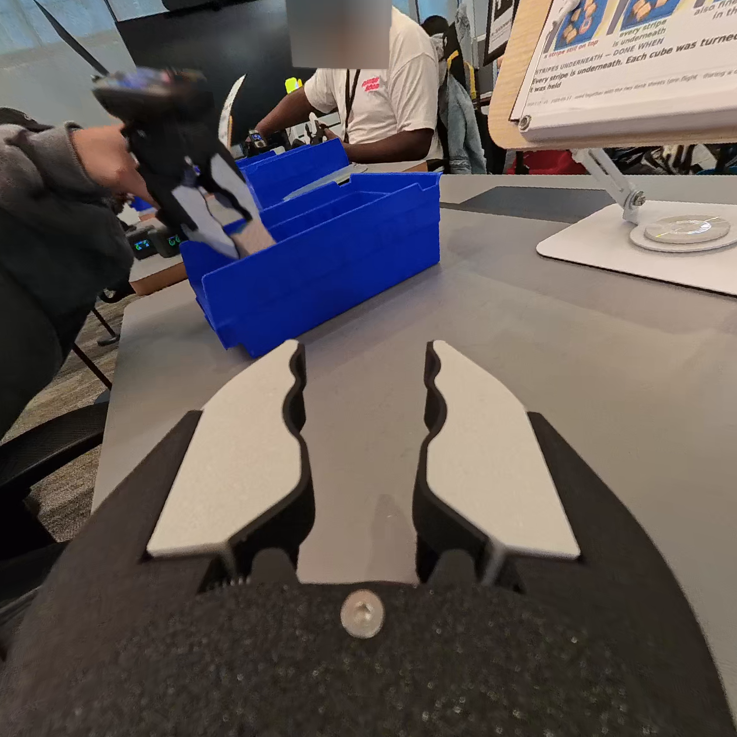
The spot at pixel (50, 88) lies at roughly 3.539m from the camera.
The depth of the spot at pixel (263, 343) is 0.377m.
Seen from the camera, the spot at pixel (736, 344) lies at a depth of 0.232m.
